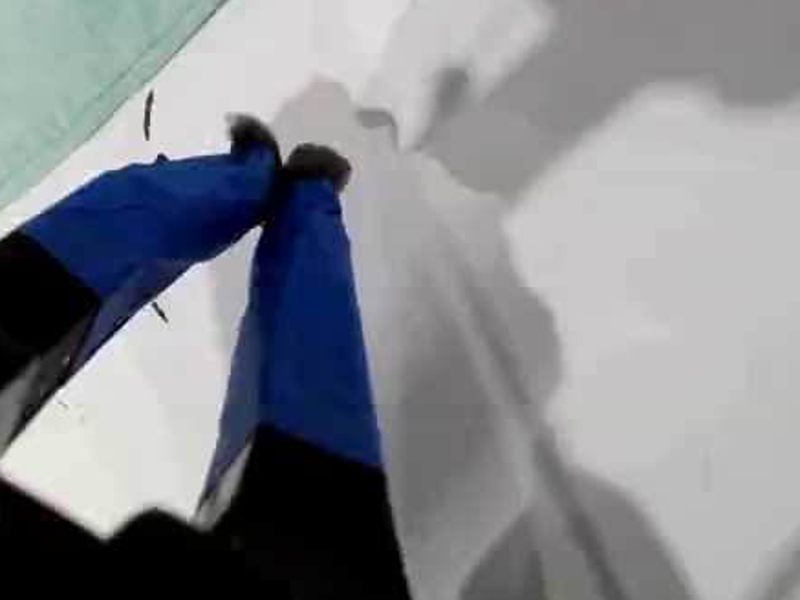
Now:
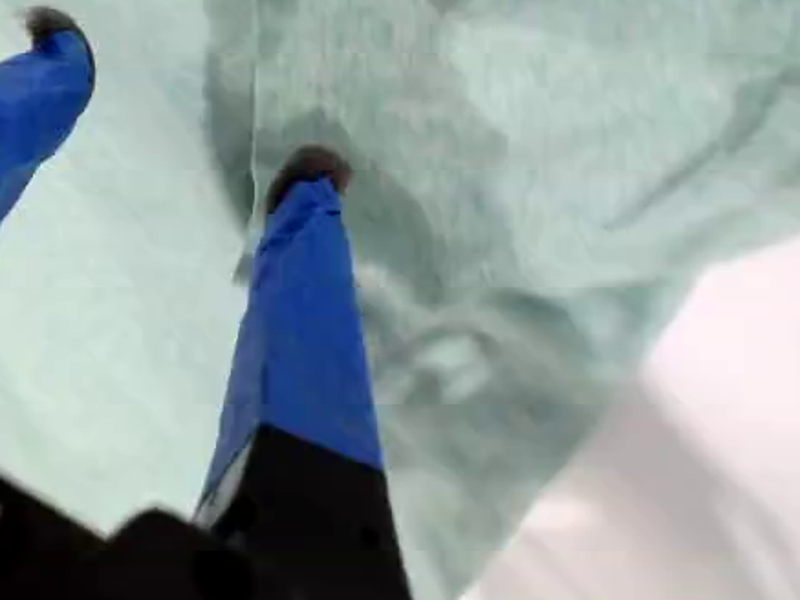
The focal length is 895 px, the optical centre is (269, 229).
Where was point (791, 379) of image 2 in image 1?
out of view
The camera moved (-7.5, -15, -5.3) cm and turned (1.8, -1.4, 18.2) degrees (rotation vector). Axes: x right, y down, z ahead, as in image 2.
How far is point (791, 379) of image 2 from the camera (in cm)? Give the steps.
In image 1: out of view, so can't triangulate
Depth ~ 18.9 cm
